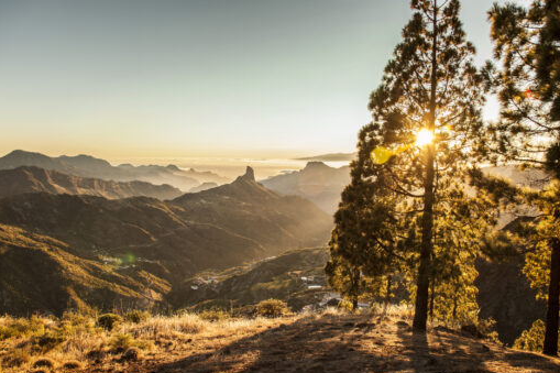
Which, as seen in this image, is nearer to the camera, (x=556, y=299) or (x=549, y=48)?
(x=549, y=48)

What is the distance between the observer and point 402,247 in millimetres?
12355

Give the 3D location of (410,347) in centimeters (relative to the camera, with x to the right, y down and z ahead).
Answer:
(437, 538, 972)

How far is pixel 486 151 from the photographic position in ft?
34.8

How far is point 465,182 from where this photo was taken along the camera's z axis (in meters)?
12.7

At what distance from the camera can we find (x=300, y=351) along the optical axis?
9.28 meters

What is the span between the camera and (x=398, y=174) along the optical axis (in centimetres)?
1381

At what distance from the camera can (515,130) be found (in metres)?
9.81

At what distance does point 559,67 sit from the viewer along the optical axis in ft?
24.9

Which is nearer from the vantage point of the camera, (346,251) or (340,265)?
(346,251)

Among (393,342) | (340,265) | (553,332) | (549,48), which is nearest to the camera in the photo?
(549,48)

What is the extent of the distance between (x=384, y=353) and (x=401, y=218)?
21.8ft

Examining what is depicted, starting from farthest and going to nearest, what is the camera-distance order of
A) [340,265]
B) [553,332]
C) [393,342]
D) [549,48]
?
[340,265], [553,332], [393,342], [549,48]

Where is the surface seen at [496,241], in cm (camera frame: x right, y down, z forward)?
(781, 200, 1067)

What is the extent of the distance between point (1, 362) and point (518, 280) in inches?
3527

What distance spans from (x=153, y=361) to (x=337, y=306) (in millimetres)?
24472

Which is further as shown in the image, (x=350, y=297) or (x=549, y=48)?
(x=350, y=297)

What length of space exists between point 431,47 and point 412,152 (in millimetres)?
4864

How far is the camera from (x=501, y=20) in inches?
424

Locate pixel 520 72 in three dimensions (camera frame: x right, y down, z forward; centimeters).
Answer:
(846, -400, 1057)

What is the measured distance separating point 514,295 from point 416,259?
7455 centimetres

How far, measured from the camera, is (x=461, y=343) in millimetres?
10975

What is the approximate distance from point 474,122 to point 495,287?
79.1 metres
